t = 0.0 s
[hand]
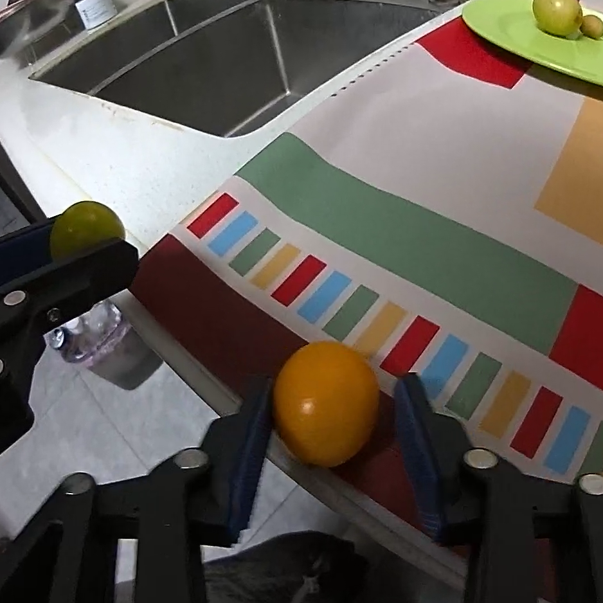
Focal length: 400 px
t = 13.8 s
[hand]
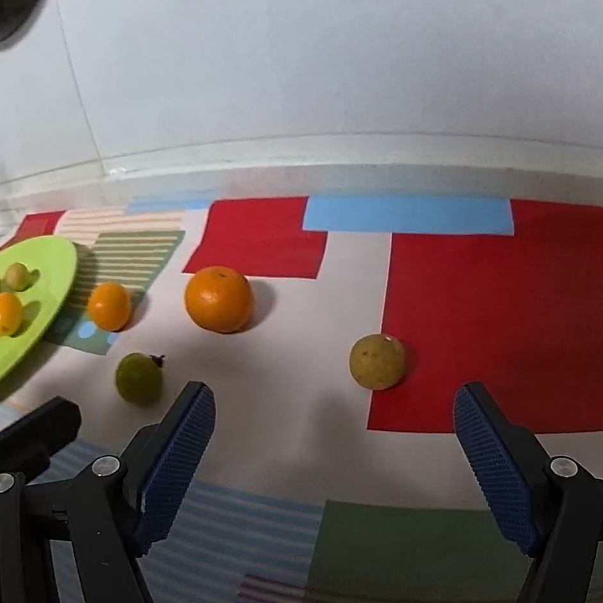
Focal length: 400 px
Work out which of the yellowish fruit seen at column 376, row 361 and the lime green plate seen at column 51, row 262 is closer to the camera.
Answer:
Looks like the yellowish fruit.
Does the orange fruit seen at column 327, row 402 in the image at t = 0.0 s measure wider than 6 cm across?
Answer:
no
